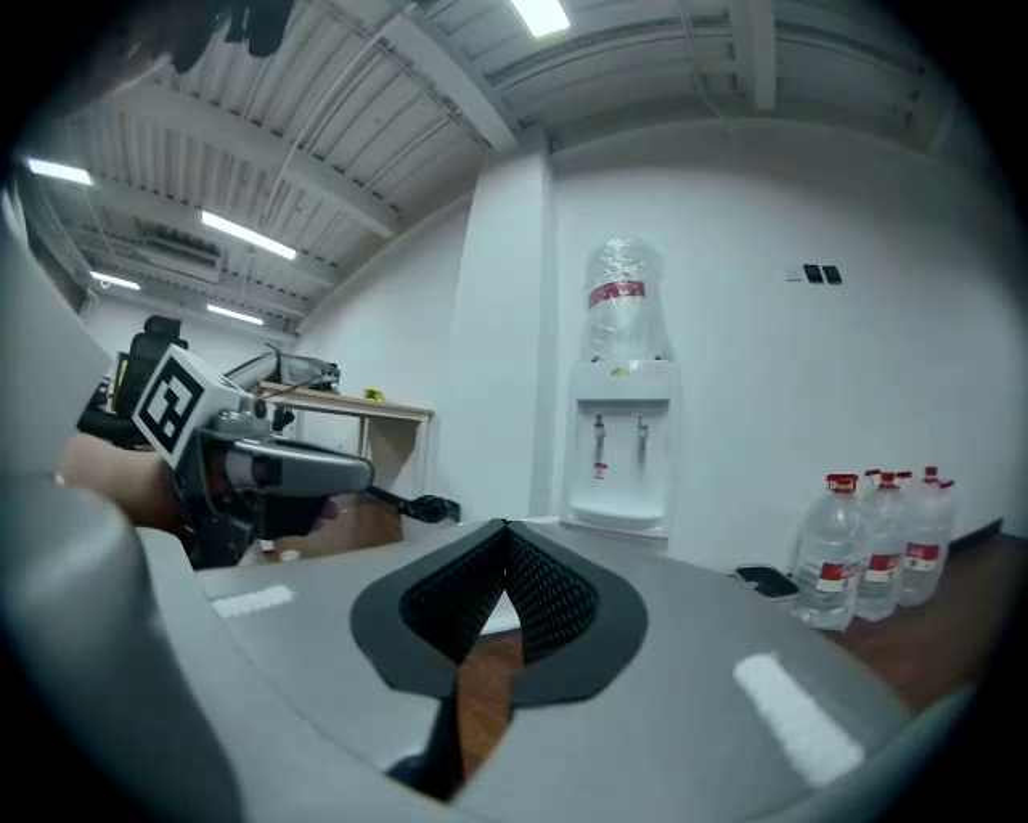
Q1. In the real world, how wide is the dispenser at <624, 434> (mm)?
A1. Around 294 mm.

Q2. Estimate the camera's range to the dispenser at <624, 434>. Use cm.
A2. Around 62.0 cm.

